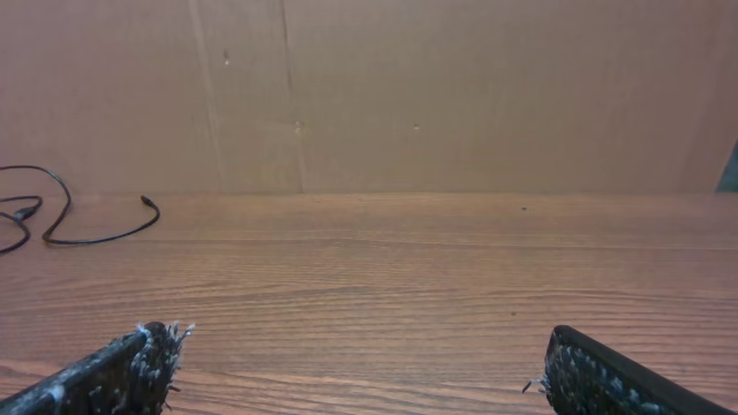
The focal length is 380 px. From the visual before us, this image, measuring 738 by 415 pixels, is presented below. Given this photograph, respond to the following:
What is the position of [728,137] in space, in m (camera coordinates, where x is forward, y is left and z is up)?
(0.554, -0.542, 0.102)

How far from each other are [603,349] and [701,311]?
0.392m

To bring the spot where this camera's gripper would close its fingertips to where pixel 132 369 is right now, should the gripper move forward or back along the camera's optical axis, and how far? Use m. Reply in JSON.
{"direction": "back", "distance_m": 0.019}

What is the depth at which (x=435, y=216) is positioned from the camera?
556mm

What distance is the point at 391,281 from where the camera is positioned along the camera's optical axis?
418 millimetres

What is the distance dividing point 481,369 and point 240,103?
0.518m

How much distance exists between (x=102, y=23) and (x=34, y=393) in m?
0.701

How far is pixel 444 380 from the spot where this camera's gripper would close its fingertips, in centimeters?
23.7

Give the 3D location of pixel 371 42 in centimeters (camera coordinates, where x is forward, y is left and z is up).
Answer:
(54.9, -0.9, 24.1)

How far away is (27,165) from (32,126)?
0.275ft

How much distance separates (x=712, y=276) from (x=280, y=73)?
1.991 ft

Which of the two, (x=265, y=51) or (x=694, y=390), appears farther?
(x=265, y=51)

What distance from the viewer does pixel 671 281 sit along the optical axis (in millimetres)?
395

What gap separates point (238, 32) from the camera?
56.2 centimetres

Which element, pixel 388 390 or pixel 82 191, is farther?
pixel 82 191

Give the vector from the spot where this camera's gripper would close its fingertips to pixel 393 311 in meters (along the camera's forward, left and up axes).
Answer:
(0.278, -0.028, -0.071)

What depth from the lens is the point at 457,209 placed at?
57.3 cm

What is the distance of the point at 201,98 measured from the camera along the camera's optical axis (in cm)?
60.7

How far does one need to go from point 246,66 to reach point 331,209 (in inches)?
10.21

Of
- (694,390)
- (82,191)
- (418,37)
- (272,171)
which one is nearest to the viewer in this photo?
(694,390)

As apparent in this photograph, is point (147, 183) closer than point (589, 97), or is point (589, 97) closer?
point (589, 97)

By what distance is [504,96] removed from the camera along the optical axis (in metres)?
0.561

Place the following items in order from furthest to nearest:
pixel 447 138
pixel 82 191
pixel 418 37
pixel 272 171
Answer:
pixel 82 191, pixel 272 171, pixel 447 138, pixel 418 37

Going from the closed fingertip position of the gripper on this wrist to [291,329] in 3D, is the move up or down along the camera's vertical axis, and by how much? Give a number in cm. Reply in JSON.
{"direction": "down", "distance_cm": 8.3}

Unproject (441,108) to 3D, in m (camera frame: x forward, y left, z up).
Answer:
(0.578, -0.117, 0.150)

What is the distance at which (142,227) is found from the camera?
56.2cm

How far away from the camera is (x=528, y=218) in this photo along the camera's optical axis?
536 mm
